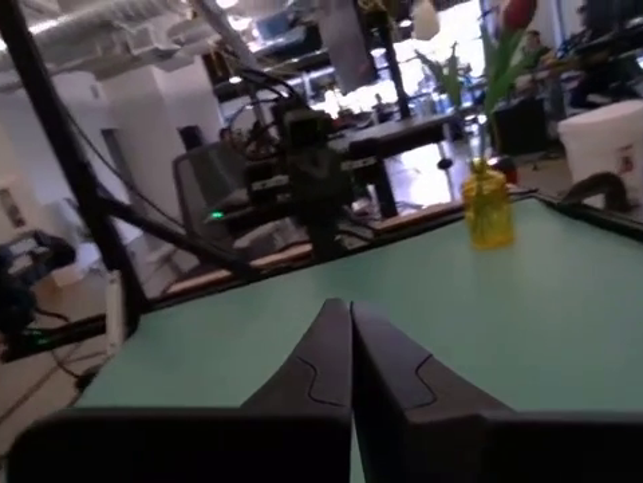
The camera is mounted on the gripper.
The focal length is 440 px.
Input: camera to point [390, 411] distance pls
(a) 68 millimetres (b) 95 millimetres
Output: a
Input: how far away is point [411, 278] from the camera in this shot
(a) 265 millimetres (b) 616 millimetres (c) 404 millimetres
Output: b
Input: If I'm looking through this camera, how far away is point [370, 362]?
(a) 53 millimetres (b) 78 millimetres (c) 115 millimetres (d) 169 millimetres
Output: b
